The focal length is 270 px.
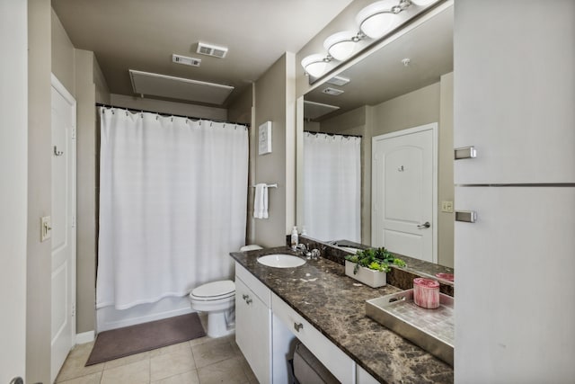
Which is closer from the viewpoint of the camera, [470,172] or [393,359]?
[470,172]

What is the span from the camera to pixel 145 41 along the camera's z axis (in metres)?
2.20

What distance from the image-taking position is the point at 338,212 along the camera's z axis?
2.04 metres

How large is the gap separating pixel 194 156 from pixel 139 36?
43.9 inches

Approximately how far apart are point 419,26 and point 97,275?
9.96 feet

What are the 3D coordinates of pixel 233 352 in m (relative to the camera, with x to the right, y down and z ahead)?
(-0.44, 1.31, 2.19)

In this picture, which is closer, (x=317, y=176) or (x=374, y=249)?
(x=374, y=249)

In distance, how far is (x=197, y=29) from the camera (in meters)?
2.03

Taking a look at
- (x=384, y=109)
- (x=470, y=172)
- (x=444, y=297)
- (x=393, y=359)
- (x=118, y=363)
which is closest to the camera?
(x=470, y=172)

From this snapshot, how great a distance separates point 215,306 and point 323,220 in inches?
46.5

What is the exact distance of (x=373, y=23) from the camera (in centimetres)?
150

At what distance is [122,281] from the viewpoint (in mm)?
2471

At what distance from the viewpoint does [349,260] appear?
162 centimetres

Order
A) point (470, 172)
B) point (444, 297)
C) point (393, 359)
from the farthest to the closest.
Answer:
1. point (444, 297)
2. point (393, 359)
3. point (470, 172)

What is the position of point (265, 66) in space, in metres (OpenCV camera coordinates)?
(-0.22, -1.23, 2.63)

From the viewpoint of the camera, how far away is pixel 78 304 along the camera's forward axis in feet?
7.58

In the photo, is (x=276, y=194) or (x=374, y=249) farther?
(x=276, y=194)

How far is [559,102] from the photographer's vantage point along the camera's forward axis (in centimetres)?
41

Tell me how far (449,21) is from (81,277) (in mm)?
3126

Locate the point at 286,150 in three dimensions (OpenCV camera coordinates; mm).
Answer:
(-12, -362, 2355)

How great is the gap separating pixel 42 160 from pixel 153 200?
1.44 metres

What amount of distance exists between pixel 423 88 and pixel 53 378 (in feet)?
9.60

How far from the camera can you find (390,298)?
120 centimetres
